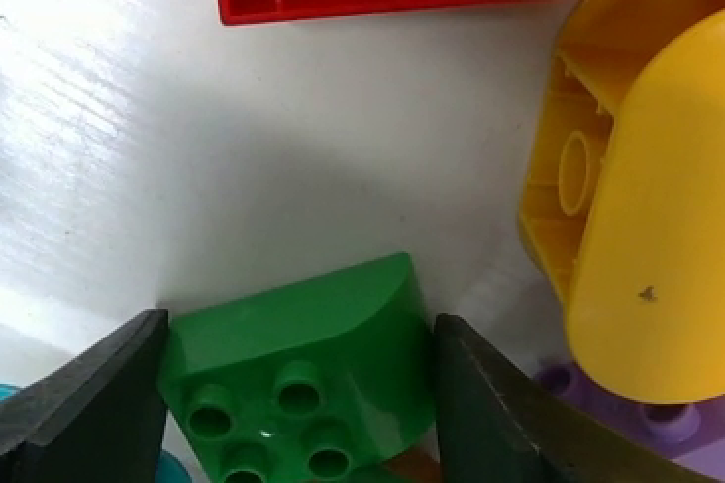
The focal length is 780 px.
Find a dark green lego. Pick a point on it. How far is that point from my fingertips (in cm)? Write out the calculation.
Where the fingertips would meet: pixel (299, 331), depth: about 14.9 cm
Dark green lego: pixel (294, 385), depth: about 12.6 cm
Forward = object depth - fingertip depth = 12.6 - 14.9 = -2.3 cm
Right of the fingertips: about 0.0 cm
Down from the fingertips: about 0.6 cm
Distance = sqrt(forward^2 + right^2 + down^2) = sqrt((-2.3)^2 + 0.0^2 + 0.6^2) = 2.4 cm
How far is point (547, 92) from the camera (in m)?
0.127
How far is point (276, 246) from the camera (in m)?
0.142
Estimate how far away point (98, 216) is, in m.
0.138
